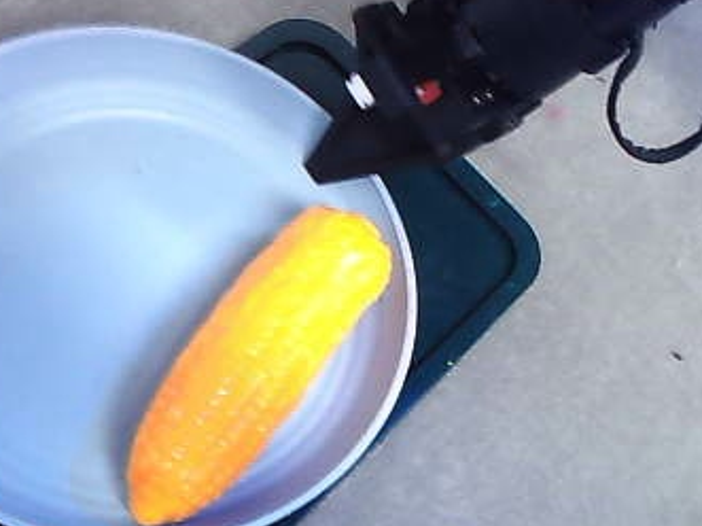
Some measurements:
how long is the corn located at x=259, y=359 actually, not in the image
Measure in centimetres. about 14.1 cm
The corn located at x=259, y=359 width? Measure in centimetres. about 4.6 cm
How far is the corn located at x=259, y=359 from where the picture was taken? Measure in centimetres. about 34.0 cm
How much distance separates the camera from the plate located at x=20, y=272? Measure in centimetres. about 36.5 cm
